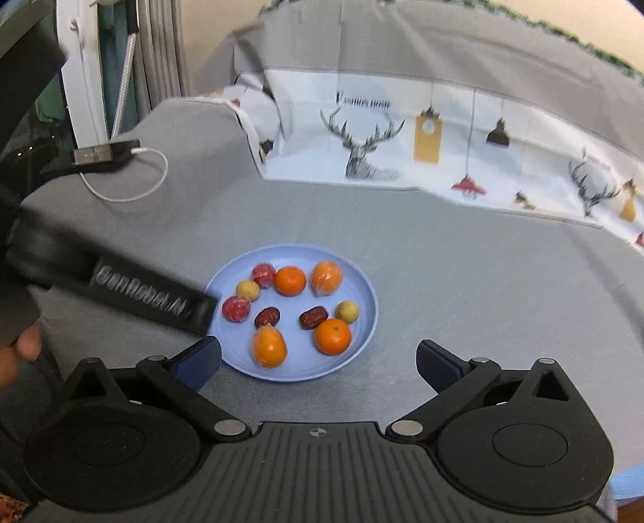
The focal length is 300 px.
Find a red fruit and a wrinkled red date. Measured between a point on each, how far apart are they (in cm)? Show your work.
Red fruit: at (236, 309), depth ~ 32.0 cm
Wrinkled red date: at (269, 316), depth ~ 31.8 cm
Gap in the image plane ~ 3.8 cm
Depth gap = 32.0 - 31.8 = 0.2 cm
Distance = sqrt(gap in the image plane**2 + depth gap**2) = sqrt(3.8**2 + 0.2**2) = 3.8 cm
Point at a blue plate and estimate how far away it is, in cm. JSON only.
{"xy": [305, 362], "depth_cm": 29.5}
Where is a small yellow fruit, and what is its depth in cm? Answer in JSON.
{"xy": [347, 311], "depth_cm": 32.8}
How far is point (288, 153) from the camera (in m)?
0.639
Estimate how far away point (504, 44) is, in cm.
43.2
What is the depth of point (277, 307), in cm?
34.9
